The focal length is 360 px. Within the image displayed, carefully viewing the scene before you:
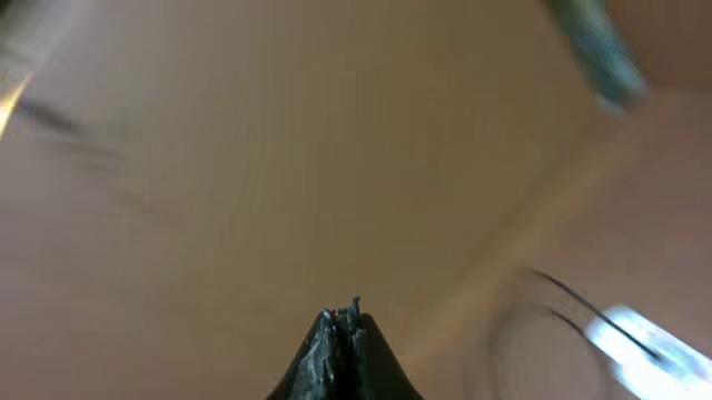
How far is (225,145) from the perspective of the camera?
0.524 meters

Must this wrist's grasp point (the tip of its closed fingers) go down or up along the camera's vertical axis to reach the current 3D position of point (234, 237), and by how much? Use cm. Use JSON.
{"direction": "down", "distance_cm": 2.8}

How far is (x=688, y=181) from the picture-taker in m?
0.537

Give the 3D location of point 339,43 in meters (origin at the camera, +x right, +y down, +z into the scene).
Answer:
(-0.018, -0.219, 0.509)

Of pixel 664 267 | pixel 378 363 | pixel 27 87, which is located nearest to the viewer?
pixel 378 363

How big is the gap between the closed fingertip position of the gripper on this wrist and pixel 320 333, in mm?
20

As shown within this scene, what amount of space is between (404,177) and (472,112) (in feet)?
0.503

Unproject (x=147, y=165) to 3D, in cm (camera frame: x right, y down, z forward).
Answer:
(-29.1, -4.7, 50.9)

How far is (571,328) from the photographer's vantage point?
0.541 m

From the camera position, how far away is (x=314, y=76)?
51.8 cm

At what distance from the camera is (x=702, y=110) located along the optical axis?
1.903 ft

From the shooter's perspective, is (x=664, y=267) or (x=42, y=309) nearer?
(x=664, y=267)

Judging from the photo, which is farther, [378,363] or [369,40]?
[369,40]

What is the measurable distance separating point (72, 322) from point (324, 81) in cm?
54.5

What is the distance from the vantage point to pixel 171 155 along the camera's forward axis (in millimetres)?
512

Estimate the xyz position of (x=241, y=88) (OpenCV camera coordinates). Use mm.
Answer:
(-154, -153, 502)

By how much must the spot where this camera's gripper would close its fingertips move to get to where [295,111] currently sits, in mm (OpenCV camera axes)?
(-84, -162, 434)

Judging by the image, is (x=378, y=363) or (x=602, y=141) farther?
(x=602, y=141)

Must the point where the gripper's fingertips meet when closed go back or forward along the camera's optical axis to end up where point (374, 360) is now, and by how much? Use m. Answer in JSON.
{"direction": "back", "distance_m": 0.029}

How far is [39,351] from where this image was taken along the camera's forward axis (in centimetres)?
56.9

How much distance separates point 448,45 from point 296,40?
0.751 feet

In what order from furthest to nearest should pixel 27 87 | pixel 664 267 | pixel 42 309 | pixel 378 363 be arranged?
1. pixel 42 309
2. pixel 664 267
3. pixel 27 87
4. pixel 378 363

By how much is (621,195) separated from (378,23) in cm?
48.8

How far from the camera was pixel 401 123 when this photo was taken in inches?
22.55

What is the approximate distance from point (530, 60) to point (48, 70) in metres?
0.684

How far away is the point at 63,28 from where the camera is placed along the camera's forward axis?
43.1 centimetres

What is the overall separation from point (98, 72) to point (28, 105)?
9.5 centimetres
